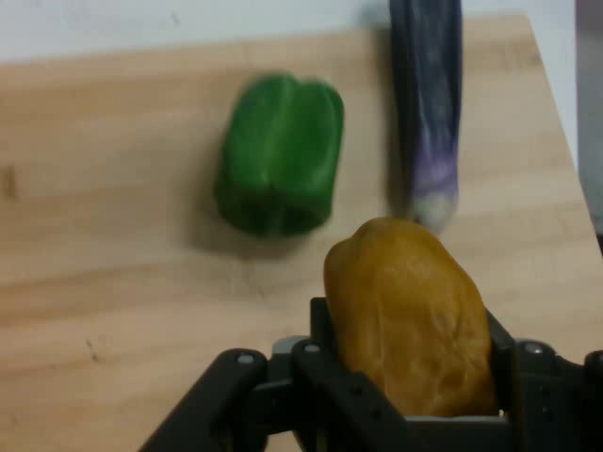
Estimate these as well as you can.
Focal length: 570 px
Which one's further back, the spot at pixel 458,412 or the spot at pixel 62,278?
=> The spot at pixel 62,278
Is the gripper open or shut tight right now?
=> Partly open, around an object
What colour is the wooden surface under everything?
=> Light tan
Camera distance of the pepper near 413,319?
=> Around 140 mm
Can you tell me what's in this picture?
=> A black gripper holds a lumpy orange-brown object above a light wooden surface, where a green pepper and a long dark purple item like an eggplant are lying.
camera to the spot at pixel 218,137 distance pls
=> Around 344 mm
